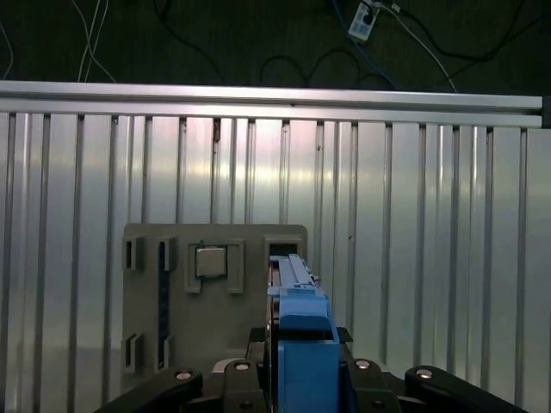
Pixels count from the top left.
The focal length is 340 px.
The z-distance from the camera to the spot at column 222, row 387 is 109 mm.
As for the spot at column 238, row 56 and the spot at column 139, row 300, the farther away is the spot at column 238, row 56.
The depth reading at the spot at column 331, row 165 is 396 mm.
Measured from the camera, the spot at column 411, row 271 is 393 mm away.
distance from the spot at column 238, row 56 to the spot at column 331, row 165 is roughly 1008 mm
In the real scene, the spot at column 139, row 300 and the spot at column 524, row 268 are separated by 445 mm, point to point.
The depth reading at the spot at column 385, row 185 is 399 mm.
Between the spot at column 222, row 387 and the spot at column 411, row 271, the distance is 334 mm.
